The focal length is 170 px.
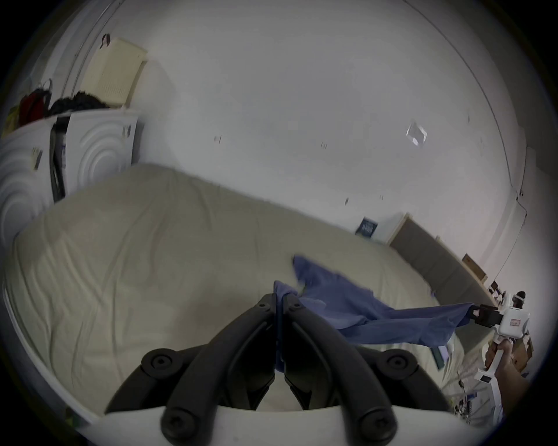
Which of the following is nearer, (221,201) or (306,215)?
(221,201)

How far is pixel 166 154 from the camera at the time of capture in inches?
36.16

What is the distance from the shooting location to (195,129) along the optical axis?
2.848 ft

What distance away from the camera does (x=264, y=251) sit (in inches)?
22.08

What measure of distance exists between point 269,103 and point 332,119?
0.40 metres

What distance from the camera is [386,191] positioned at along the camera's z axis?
1.12 metres

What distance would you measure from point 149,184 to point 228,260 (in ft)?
1.87

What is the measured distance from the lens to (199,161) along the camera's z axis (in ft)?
3.16

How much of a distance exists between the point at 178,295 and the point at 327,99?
1.19m

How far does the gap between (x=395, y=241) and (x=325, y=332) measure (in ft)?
4.86

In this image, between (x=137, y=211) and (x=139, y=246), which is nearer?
(x=139, y=246)

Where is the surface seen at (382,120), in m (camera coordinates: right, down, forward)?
(0.727, -0.731, 0.864)

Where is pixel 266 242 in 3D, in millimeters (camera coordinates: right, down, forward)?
(-47, 69, 617)

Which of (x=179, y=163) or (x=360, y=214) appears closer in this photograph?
(x=179, y=163)

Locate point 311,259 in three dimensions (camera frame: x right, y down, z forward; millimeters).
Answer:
(125, 140, 628)

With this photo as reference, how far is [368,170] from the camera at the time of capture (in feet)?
3.41

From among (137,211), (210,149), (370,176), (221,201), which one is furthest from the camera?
(370,176)

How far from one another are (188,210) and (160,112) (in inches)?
34.56

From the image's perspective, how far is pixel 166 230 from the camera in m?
0.44

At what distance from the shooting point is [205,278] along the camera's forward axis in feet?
1.21

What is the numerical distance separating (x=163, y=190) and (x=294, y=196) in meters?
0.80

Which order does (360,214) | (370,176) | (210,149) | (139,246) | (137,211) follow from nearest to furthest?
1. (139,246)
2. (137,211)
3. (210,149)
4. (370,176)
5. (360,214)

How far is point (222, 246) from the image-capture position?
495 mm
